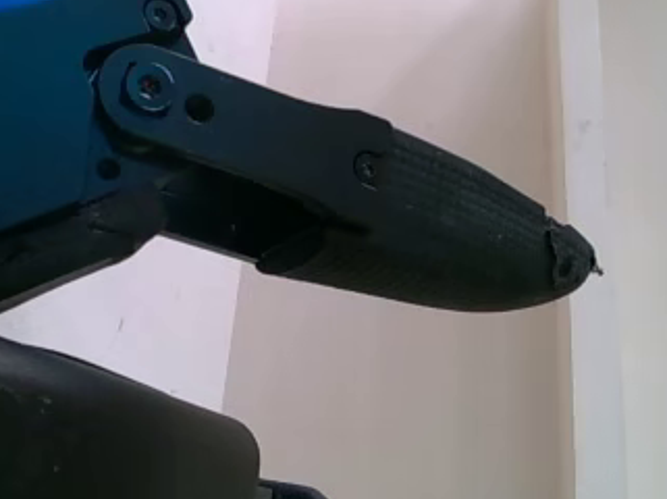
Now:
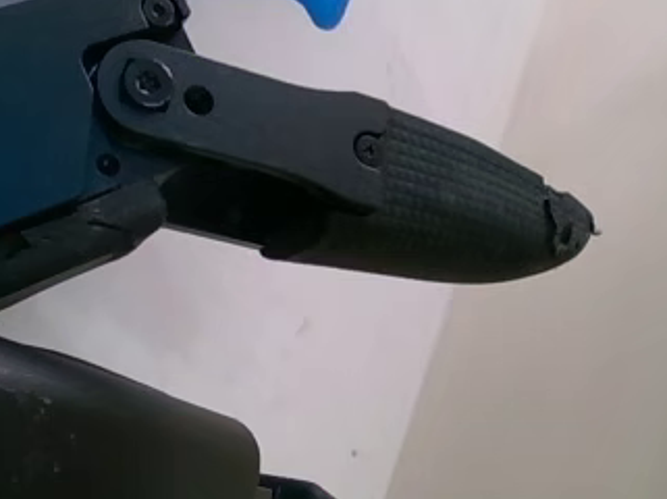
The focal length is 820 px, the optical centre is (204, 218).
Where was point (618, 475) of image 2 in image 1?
[404, 495]
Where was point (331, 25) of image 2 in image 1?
hidden
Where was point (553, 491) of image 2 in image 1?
out of view
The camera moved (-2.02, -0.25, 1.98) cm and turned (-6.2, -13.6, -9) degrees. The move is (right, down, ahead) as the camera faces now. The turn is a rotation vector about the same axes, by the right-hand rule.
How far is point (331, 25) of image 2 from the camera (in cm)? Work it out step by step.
Same point in image 1: hidden, so can't triangulate
Depth by eye ≈ 22.9 cm
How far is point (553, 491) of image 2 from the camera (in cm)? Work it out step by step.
Same point in image 1: out of view, so can't triangulate
Depth by eye ≈ 51.4 cm
